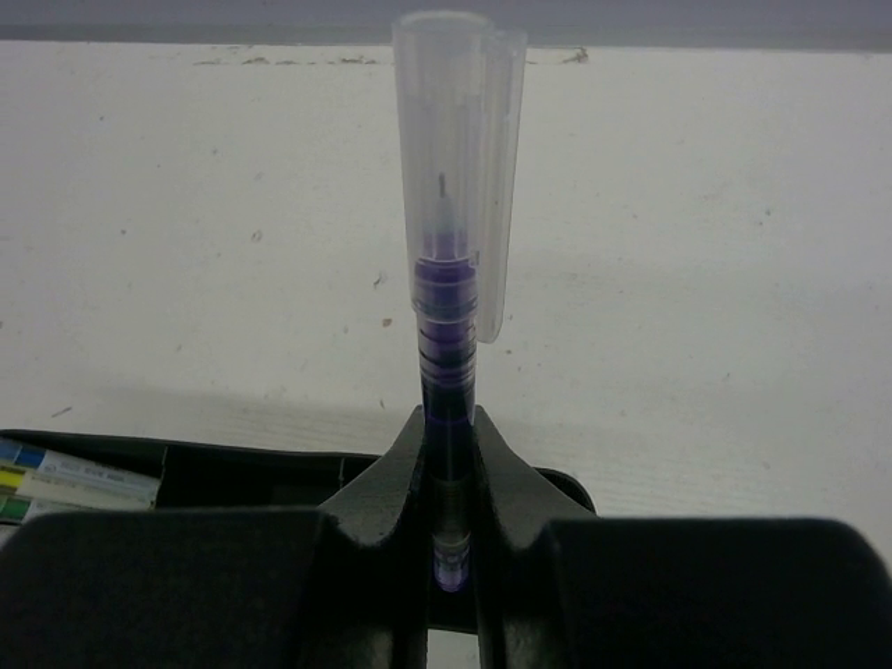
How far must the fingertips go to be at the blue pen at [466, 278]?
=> 0.070 metres in a straight line.
